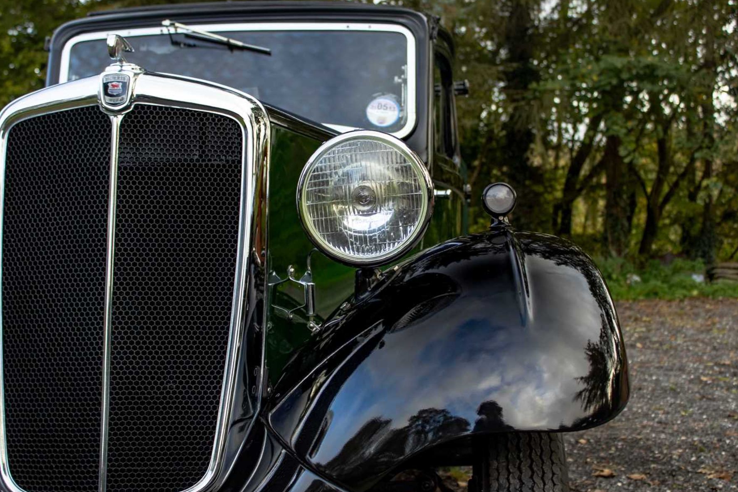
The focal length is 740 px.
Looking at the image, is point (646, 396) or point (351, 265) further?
point (646, 396)

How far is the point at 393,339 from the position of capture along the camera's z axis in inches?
69.1

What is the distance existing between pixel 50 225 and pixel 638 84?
1048cm

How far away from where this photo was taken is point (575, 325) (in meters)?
1.72

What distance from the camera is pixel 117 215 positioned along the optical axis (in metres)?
1.75

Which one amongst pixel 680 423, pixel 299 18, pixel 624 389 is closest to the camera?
pixel 624 389

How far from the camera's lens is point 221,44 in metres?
3.10

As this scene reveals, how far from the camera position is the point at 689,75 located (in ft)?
36.0

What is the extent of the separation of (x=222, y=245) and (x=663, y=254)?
15371mm

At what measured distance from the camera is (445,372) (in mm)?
1660

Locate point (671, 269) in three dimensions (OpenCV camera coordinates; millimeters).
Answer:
(5210, 412, 12736)

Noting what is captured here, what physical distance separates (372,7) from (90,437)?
2.15m

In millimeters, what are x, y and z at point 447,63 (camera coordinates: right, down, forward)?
(414, -964, 3891)

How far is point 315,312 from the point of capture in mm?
2191

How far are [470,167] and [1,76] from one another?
27.8 ft

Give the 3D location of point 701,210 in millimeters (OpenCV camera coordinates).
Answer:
(6860, -734, 15252)

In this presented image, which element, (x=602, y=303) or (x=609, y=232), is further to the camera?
(x=609, y=232)

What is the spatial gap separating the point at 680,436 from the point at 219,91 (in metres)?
3.47

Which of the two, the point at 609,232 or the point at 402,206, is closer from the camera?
the point at 402,206

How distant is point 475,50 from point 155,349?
11119 millimetres

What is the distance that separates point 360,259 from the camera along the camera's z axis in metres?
1.85

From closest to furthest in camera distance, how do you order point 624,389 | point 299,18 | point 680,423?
point 624,389, point 299,18, point 680,423

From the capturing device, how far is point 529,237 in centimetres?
209
